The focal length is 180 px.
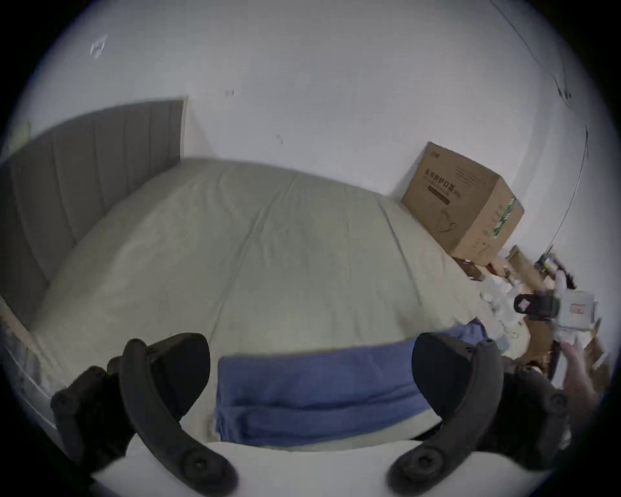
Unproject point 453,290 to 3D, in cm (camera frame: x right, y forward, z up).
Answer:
(54.7, 55.8, -15.8)

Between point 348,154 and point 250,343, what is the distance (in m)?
1.10

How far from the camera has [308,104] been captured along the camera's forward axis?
81.0 centimetres

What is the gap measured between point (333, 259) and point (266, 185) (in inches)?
19.12

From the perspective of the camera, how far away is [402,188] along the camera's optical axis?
3.925ft

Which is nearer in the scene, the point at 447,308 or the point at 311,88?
the point at 447,308

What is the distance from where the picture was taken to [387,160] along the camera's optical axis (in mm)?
1056

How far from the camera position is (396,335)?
0.36 m

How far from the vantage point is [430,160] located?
0.96m

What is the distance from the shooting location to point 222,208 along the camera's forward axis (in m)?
0.55

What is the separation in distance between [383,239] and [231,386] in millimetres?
668

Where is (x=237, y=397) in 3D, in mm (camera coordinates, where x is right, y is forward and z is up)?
(-109, 201, -221)

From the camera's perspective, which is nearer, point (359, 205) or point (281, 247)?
point (281, 247)

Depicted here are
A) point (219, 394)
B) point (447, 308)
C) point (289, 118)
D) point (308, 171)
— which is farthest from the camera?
point (308, 171)

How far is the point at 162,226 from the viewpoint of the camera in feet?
1.35

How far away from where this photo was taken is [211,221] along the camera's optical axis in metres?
0.48

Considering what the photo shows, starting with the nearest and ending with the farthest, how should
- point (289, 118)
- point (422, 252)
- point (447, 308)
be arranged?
1. point (447, 308)
2. point (422, 252)
3. point (289, 118)

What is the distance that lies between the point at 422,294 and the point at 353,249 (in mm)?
265

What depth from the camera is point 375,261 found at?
550mm

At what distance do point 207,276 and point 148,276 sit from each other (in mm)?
143

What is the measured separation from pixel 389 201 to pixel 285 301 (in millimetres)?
1041

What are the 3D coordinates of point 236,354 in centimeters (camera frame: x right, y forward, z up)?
(-12.1, 25.5, -17.3)
